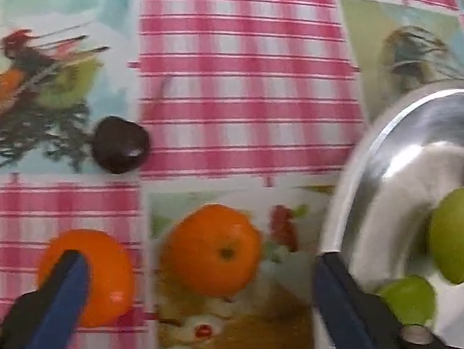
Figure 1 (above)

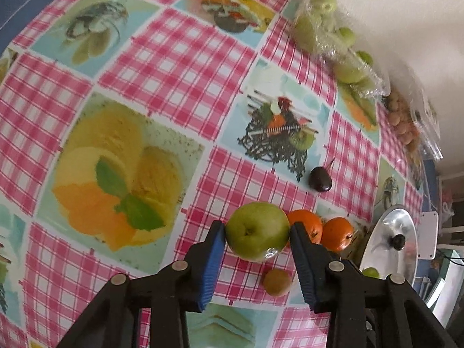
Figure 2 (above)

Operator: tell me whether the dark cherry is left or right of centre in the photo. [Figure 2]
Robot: right
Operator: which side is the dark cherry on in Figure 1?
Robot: left
